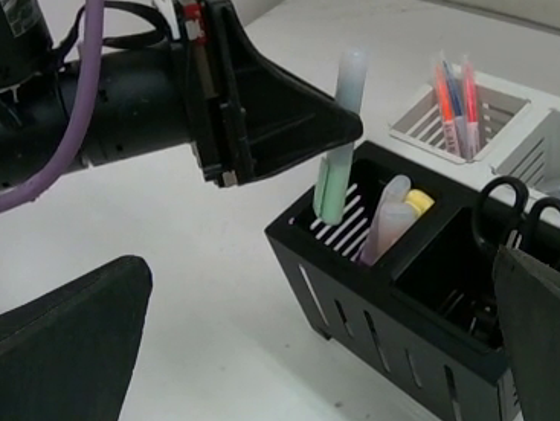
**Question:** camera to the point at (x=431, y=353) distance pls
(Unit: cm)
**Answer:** 33.1 cm

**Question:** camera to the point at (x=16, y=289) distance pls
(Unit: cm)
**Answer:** 65.7 cm

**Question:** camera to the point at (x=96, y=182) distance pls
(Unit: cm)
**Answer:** 74.1 cm

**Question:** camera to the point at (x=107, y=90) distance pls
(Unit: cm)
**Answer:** 30.1 cm

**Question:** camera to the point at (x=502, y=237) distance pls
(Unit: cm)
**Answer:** 35.0 cm

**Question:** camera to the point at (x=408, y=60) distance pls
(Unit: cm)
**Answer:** 72.4 cm

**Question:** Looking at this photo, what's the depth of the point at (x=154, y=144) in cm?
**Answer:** 32.1 cm

